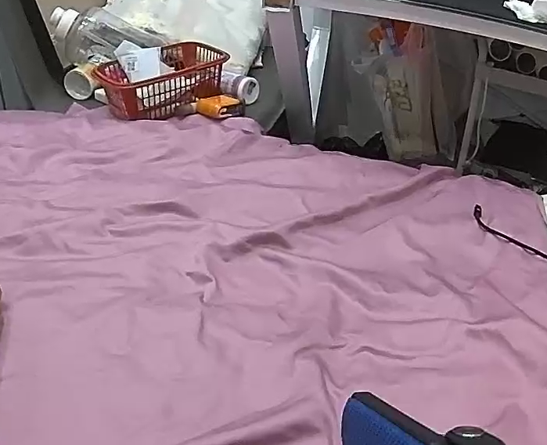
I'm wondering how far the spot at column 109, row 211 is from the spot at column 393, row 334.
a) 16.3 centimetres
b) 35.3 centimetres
b)
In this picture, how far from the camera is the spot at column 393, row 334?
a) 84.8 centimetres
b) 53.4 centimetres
b)
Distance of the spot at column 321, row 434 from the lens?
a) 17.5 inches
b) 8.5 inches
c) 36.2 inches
a)
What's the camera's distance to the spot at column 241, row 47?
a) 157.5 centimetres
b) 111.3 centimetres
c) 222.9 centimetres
b)
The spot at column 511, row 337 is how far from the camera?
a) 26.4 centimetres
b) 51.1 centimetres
b)
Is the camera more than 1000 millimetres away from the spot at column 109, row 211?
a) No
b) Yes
a)
